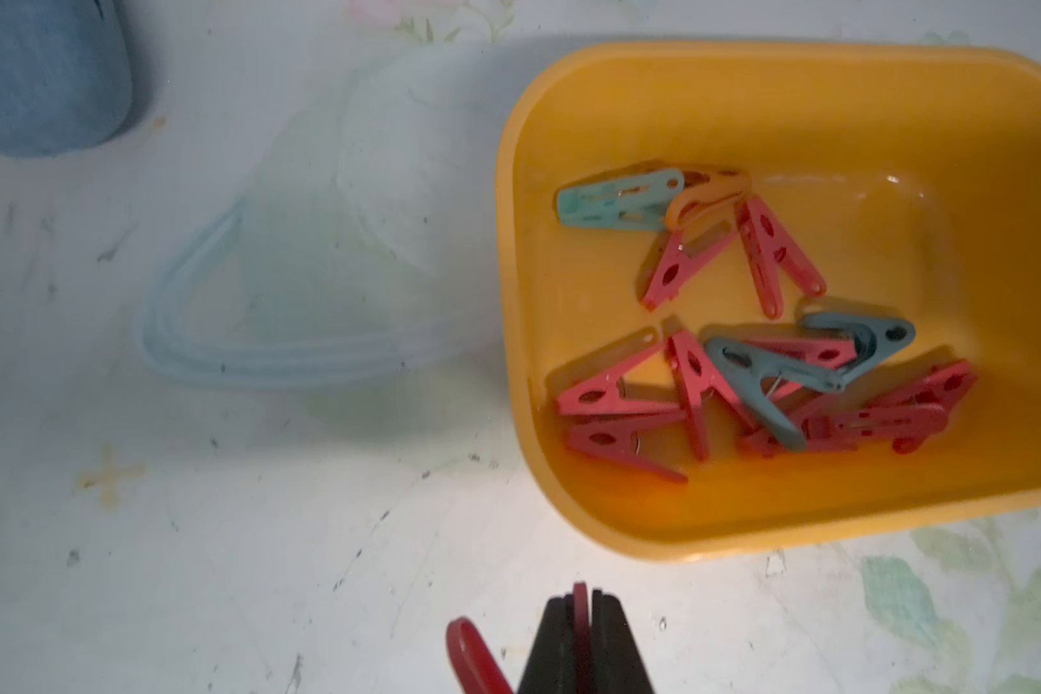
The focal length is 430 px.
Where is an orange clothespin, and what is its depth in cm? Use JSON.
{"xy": [712, 189], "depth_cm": 20.0}
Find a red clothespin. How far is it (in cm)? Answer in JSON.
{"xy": [772, 247], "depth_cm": 21.1}
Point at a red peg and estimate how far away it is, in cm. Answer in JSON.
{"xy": [605, 440], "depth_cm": 19.2}
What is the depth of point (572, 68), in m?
0.15
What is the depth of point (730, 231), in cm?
21.4
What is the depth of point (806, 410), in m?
0.20
